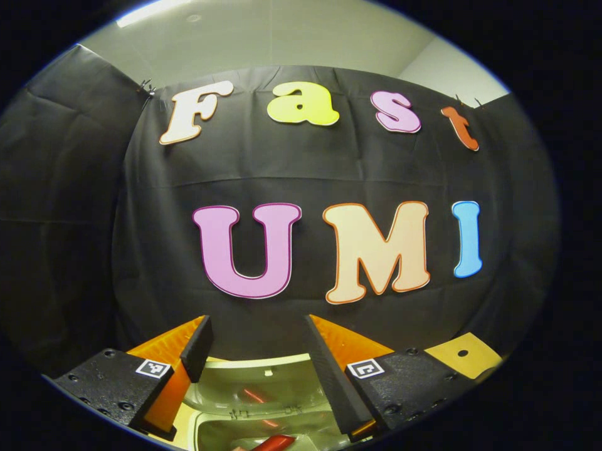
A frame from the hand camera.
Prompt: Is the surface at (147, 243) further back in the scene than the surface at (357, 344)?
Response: Yes

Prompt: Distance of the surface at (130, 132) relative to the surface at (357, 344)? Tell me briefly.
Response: Close to 88.4 cm.

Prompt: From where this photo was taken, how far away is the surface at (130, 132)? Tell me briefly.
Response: Roughly 46.6 cm.

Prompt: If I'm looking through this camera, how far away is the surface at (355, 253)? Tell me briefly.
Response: It's 48.2 cm away.

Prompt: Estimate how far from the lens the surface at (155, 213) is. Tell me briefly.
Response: That's 46.8 cm.

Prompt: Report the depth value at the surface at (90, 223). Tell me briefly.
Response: The surface at (90, 223) sits about 35.2 cm away.

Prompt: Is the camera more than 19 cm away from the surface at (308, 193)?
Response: Yes

